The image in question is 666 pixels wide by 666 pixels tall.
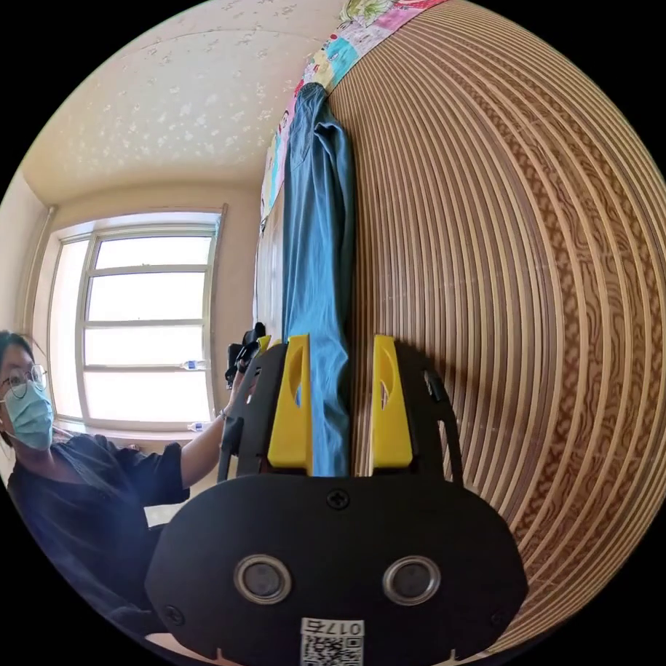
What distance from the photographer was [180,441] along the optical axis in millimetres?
1072

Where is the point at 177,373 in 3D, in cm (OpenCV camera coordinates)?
(-121.2, 29.6, 129.2)

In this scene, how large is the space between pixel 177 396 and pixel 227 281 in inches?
38.52

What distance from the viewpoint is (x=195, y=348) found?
1.383 metres

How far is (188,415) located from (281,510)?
5.884 feet

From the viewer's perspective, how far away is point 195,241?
1.419m

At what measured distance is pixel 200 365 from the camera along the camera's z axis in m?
1.290

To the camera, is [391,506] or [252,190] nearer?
[391,506]

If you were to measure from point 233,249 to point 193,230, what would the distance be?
511mm

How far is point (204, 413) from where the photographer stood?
135.3cm

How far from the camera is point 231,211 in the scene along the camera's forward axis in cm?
132.9

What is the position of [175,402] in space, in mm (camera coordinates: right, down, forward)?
(-1243, 527, 1264)

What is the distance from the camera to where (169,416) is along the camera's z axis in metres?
1.226

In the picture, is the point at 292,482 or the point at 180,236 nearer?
the point at 292,482

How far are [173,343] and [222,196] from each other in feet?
4.017

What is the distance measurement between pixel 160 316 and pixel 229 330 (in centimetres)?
64.2

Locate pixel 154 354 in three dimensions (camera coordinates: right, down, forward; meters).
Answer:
(-1.409, 0.154, 1.236)

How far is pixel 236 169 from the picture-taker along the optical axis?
115.9 centimetres

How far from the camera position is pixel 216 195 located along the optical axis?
1262 mm

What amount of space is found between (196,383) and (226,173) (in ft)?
5.394
